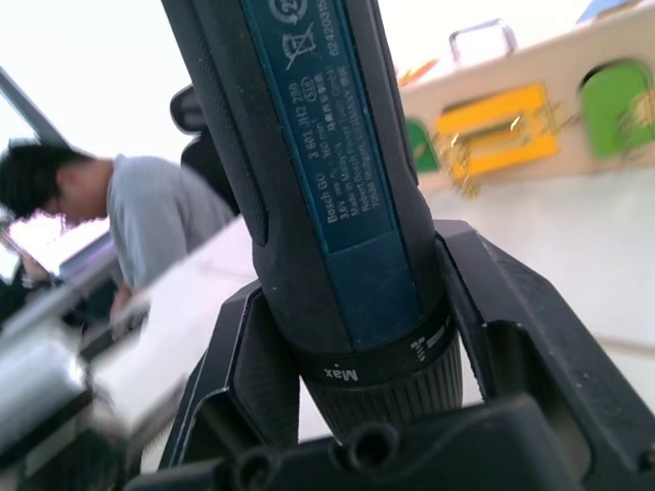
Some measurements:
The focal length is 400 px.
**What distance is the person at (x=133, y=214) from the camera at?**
~36.7 inches

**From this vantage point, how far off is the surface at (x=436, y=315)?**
~3.0 inches

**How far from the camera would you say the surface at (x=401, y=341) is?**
~2.9 inches

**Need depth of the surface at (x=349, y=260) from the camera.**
~2.6 inches

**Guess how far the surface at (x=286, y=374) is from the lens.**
~3.1 inches

